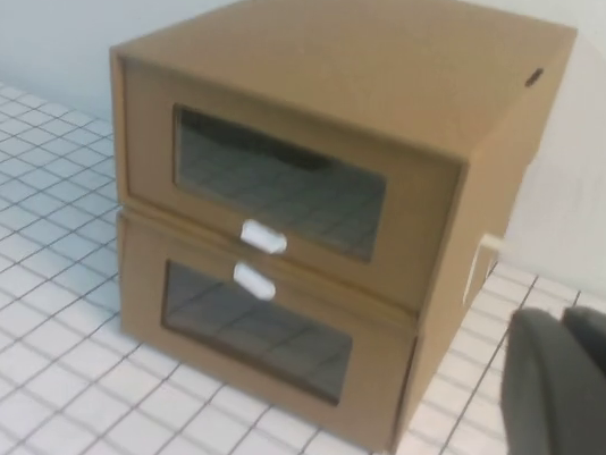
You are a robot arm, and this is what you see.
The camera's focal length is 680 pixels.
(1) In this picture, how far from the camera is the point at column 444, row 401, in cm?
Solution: 64.0 cm
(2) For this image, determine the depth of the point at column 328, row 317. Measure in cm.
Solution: 53.6 cm
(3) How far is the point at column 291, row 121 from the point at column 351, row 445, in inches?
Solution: 11.3 in
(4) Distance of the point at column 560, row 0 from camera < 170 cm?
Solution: yes
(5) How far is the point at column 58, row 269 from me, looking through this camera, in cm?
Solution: 75.3 cm
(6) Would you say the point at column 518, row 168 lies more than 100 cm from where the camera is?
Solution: no
